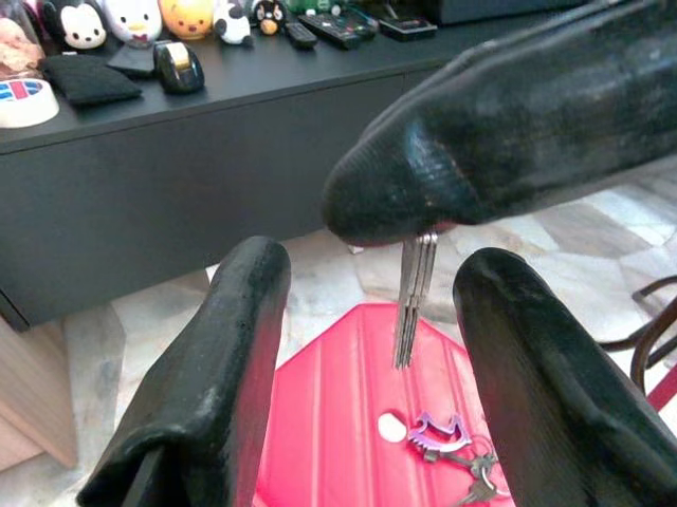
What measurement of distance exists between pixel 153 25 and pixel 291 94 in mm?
303

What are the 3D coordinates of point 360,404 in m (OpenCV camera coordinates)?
(0.018, 0.159, 0.443)

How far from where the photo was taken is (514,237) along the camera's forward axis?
4.367ft

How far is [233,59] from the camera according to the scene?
31.41 inches

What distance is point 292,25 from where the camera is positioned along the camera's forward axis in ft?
2.889

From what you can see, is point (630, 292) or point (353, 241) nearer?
point (353, 241)

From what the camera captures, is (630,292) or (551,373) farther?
(630,292)

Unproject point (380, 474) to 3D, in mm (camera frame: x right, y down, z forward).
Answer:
(35, 206, 390)

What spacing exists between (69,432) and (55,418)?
52 mm

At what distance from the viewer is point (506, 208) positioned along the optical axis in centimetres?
8.1

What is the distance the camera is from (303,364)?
0.483 metres

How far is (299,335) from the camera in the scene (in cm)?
103.9

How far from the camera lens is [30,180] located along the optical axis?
1.981 ft

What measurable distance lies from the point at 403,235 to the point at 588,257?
1.405 m

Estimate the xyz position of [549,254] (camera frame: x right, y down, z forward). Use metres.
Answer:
(0.622, 0.011, 1.282)

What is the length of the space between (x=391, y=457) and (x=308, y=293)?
0.760 metres

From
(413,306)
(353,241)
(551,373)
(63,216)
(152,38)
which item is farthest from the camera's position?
(152,38)

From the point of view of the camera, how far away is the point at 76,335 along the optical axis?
3.404 feet

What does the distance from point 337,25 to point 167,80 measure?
0.408m

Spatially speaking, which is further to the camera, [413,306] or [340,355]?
[340,355]

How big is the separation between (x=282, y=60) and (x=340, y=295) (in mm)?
589

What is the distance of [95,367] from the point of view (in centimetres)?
97.3

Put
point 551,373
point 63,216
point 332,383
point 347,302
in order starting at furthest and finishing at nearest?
point 347,302 → point 63,216 → point 332,383 → point 551,373
